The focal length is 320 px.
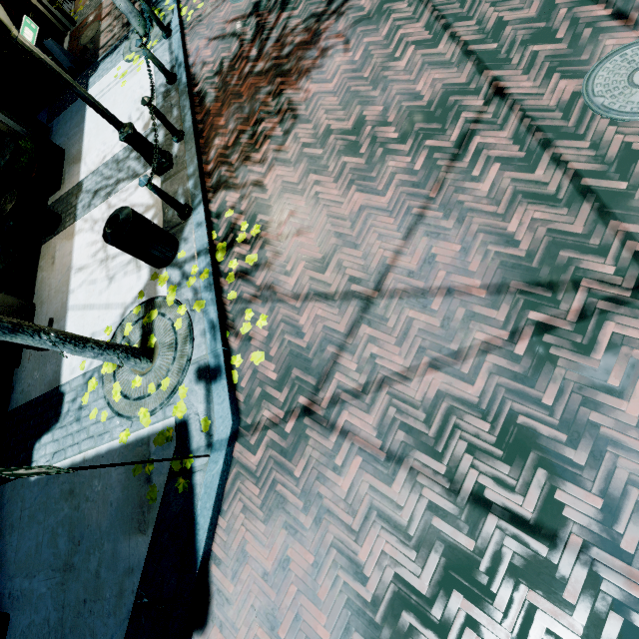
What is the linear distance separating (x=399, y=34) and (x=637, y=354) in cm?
526

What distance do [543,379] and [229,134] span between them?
6.16 meters

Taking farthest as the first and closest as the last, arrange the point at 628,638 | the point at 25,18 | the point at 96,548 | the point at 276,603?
1. the point at 25,18
2. the point at 96,548
3. the point at 276,603
4. the point at 628,638

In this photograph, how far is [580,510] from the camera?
246 cm

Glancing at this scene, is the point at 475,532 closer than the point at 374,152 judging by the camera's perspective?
Yes

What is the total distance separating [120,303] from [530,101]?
6454 mm

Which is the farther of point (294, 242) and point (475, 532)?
point (294, 242)

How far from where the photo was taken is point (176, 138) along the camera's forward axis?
6172 millimetres

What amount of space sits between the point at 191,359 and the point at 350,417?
236 centimetres

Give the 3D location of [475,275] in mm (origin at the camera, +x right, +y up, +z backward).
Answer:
(1615, 459, -3303)

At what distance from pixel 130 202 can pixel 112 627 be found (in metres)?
6.56

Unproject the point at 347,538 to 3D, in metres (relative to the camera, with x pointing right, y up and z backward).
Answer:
(0.27, -2.10, -3.06)

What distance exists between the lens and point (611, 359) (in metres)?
2.65

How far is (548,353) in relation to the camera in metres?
2.84

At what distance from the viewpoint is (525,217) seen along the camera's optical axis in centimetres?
327

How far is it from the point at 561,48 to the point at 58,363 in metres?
8.60

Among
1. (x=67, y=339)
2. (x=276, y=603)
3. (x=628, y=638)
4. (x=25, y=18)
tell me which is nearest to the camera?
(x=628, y=638)

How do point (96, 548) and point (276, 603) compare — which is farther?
point (96, 548)

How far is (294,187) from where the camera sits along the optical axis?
477 centimetres

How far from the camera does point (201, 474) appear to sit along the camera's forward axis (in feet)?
12.4

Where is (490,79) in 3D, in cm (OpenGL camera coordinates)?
(210, 295, -393)

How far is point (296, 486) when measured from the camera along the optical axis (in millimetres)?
3418

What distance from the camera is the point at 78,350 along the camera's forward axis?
12.6ft
